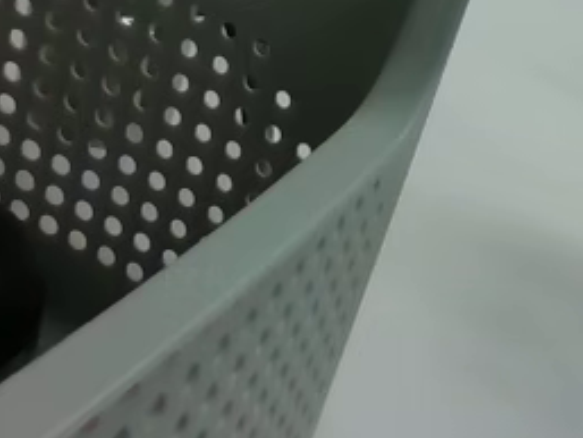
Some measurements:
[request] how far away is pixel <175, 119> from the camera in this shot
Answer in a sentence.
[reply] The range from the camera to pixel <175, 119> is 38.1 cm.
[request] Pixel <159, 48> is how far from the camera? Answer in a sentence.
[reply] From where the picture was taken, pixel <159, 48> is about 37.2 cm away.
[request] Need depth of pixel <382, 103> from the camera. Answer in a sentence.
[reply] Pixel <382, 103> sits 24.8 cm from the camera.
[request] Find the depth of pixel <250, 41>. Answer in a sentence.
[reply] The z-distance from the camera to pixel <250, 41> is 35.7 cm.
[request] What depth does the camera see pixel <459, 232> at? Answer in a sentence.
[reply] From the lens, pixel <459, 232> is about 54.0 cm away.
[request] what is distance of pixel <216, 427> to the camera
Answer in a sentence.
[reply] The camera's distance to pixel <216, 427> comes out to 24.3 cm.
